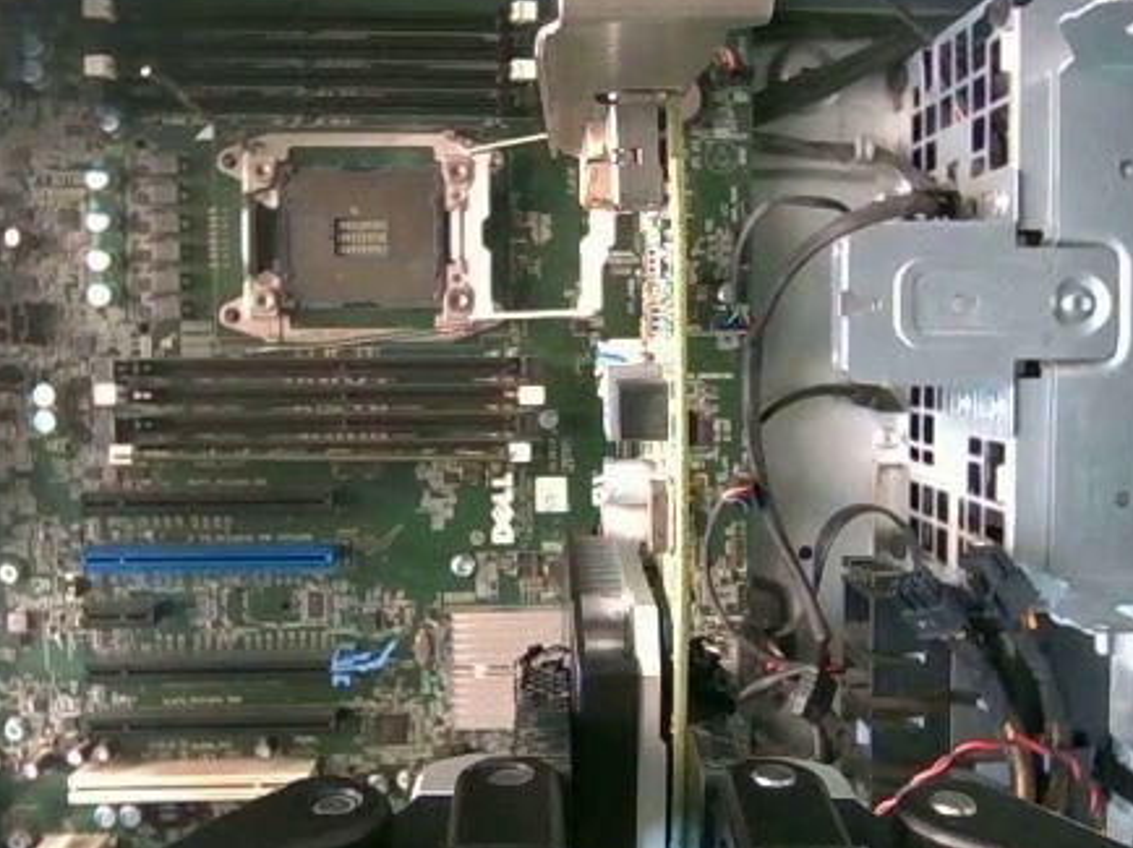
- Compared with panning right, does panning the camera left carry less or more chance of the square CPU socket blocking the middle of the view?
- more
- Rotating the image by a full turn, which half holds the square CPU socket, left or right?
- left
